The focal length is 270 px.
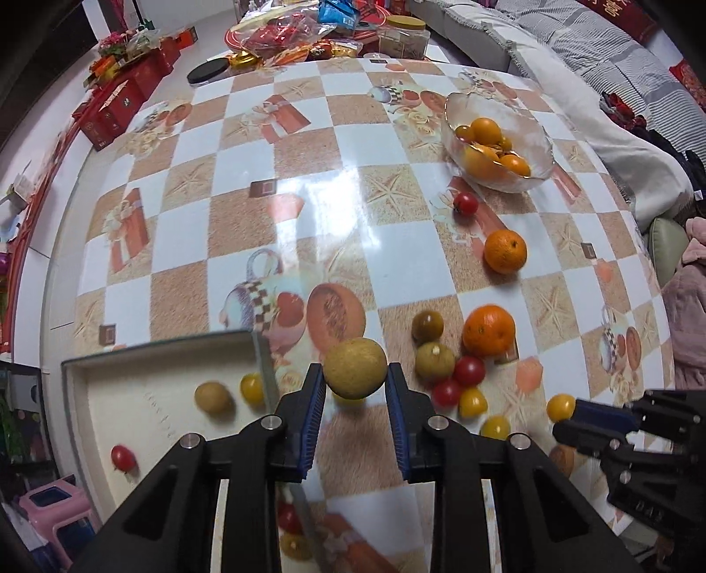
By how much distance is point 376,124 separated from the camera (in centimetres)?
24.7

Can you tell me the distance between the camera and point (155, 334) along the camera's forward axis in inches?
7.09

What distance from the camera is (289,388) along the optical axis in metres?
0.177

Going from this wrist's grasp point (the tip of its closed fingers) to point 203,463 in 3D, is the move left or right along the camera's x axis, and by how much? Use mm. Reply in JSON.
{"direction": "left", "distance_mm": 43}

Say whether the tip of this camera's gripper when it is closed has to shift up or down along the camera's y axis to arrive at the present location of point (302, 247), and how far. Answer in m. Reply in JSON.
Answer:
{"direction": "up", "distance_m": 0.076}

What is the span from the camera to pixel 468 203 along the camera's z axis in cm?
20.3

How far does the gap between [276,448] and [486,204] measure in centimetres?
25.1

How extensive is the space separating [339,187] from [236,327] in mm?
143

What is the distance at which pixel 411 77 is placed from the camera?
11.13 inches

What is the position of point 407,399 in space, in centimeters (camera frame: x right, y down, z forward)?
(1.9, 3.6, 9.3)

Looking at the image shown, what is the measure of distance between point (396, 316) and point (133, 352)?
7.82 inches

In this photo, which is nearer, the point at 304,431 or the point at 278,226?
the point at 304,431

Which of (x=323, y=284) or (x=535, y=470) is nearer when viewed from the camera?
(x=535, y=470)

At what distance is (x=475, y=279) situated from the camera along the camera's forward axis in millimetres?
204

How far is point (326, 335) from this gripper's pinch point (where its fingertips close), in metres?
0.062

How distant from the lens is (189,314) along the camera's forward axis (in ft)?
0.613

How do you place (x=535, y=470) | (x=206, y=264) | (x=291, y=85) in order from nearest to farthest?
(x=535, y=470) < (x=206, y=264) < (x=291, y=85)

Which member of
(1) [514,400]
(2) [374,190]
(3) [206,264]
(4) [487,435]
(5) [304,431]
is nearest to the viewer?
(5) [304,431]

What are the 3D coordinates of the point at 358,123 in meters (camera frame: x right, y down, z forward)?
(0.003, -0.189, 0.247)

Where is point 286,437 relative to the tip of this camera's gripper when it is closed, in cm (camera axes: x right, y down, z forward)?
(-2.1, 0.7, -5.6)

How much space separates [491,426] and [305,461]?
0.148 metres

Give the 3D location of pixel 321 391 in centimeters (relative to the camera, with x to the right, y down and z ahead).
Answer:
(-1.4, 3.7, 10.6)

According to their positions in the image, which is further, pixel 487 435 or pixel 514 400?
pixel 514 400

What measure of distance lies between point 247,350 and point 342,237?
11.0 centimetres

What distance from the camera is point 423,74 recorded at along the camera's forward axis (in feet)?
0.945

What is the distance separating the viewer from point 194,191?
218mm
